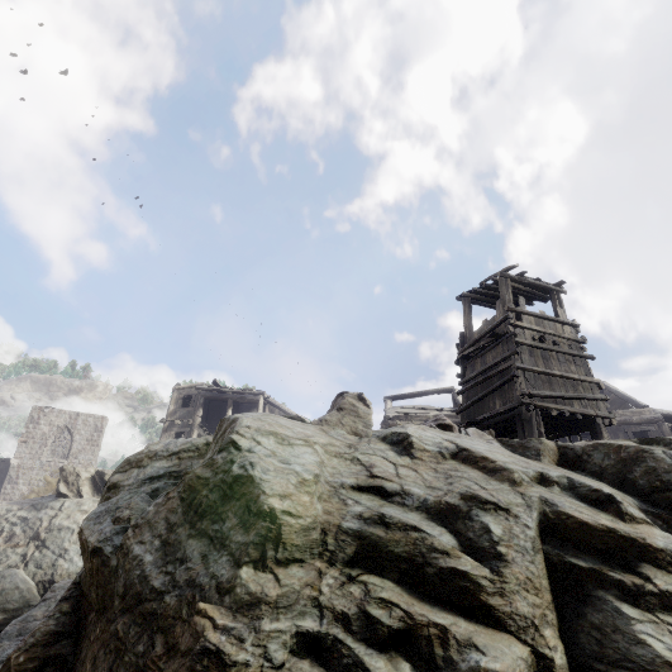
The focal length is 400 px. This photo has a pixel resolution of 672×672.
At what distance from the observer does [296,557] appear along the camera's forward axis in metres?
3.35

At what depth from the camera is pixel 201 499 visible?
12.7ft

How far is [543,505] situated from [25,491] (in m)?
40.9

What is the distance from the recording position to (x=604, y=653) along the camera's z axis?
338 cm

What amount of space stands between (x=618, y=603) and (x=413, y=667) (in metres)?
1.99

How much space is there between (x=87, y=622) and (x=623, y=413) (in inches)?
991

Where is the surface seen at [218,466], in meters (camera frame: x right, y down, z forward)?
(-1.19, 1.33, 4.01)

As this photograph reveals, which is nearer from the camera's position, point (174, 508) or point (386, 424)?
point (174, 508)

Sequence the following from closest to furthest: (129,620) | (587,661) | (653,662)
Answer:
(653,662) → (587,661) → (129,620)

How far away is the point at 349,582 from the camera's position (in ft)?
11.1

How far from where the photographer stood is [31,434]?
112ft

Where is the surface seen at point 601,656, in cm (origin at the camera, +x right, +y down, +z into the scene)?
(224, 272, 338)

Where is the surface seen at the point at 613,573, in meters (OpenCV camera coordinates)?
(2.55, 2.21, 3.72)

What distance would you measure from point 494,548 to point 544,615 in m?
0.65

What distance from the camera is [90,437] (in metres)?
35.9

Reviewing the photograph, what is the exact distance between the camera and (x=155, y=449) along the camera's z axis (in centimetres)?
651

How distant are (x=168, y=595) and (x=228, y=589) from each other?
63 cm

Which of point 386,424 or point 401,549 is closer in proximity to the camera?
point 401,549

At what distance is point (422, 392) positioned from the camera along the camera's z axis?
95.7 feet

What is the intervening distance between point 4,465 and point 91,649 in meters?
39.7

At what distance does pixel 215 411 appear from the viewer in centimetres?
3193

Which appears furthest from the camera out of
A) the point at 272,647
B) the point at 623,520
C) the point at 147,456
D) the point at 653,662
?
the point at 147,456
